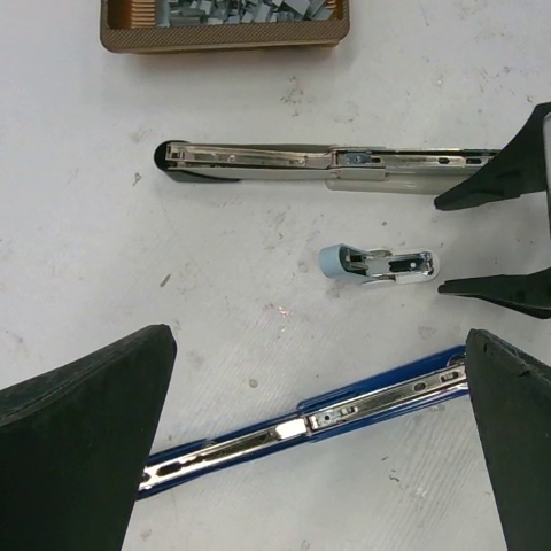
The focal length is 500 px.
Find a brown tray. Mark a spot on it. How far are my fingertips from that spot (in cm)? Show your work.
Where the fingertips would meet: pixel (317, 338), depth ≈ 14.9 cm
Brown tray: pixel (132, 35), depth ≈ 38.7 cm
Forward = object depth - fingertip depth = 38.7 - 14.9 = 23.8 cm
Right of the fingertips ≈ -15.4 cm
Down from the fingertips ≈ -21.1 cm
Straight-line distance = √(forward² + right² + down²) = √(23.8² + (-15.4)² + (-21.1)²) = 35.3 cm
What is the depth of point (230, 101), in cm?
43.2
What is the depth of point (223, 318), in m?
0.400
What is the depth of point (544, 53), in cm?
44.0
